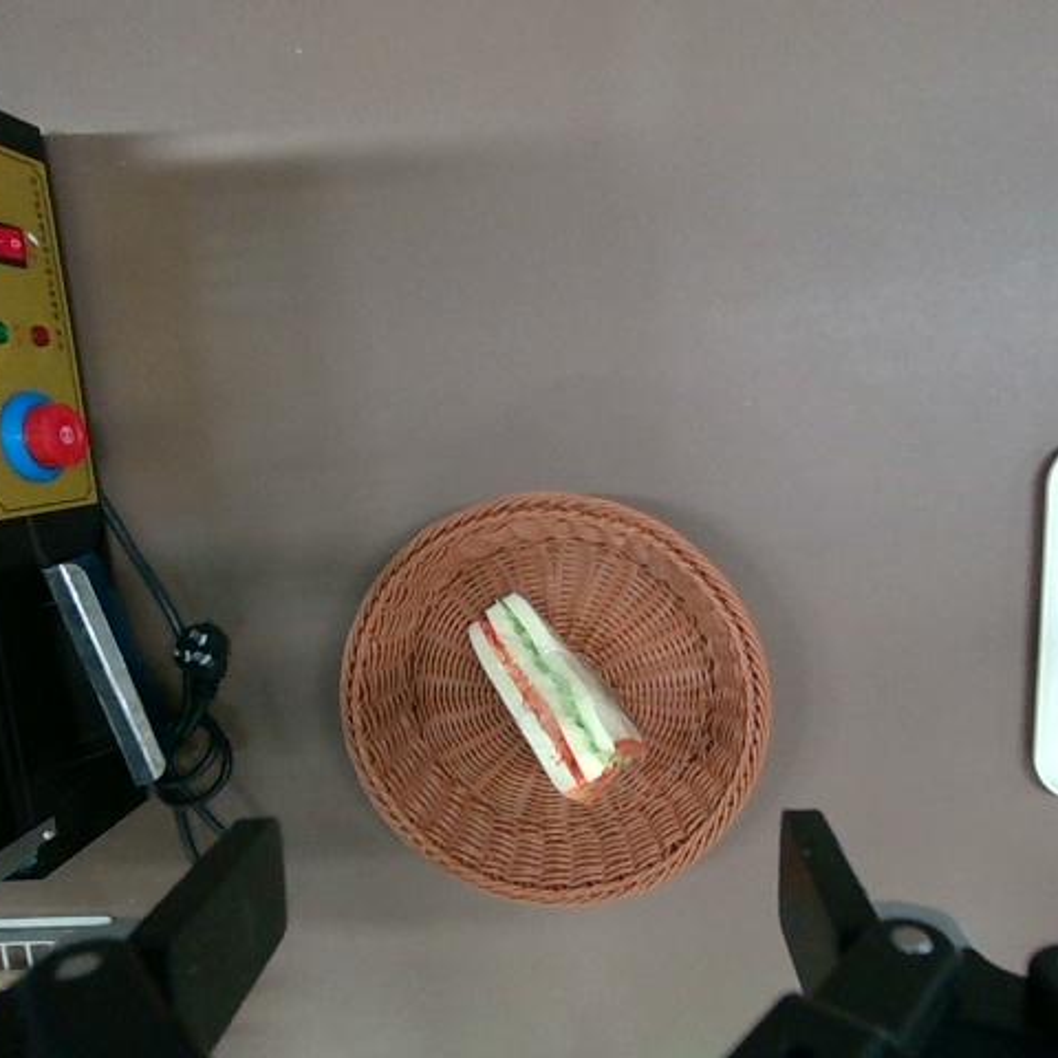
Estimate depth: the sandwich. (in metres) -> 0.532
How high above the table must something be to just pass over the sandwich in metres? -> 0.125
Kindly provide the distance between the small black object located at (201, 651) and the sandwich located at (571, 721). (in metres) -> 0.291
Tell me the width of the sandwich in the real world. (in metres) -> 0.058
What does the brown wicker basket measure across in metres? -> 0.293
